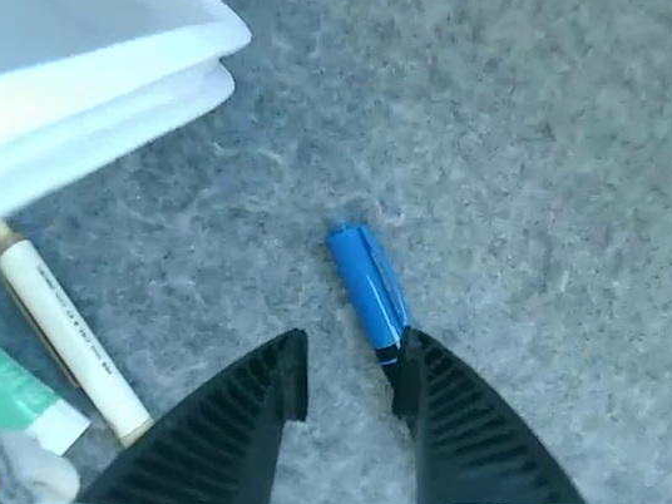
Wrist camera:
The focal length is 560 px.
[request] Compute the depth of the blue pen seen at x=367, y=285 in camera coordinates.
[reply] 17.8 cm
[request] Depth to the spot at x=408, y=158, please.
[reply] 18.9 cm
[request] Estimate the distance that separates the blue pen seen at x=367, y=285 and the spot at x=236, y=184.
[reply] 5.3 cm
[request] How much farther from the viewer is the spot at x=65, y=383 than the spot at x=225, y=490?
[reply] 9.4 cm
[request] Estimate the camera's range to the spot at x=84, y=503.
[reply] 7.9 cm
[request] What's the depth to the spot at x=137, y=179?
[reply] 17.9 cm
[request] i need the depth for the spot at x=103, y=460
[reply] 18.2 cm
